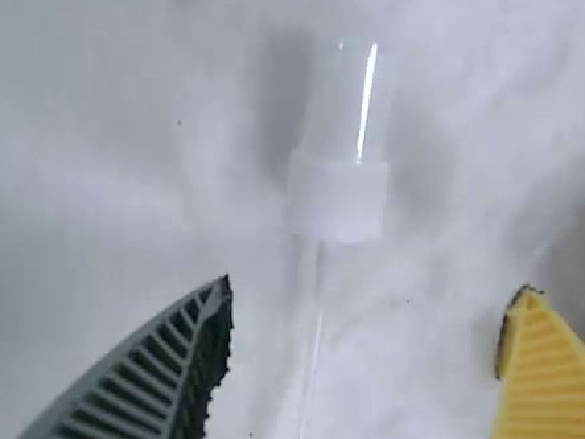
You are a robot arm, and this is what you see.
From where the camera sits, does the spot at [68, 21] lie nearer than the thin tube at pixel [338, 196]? yes
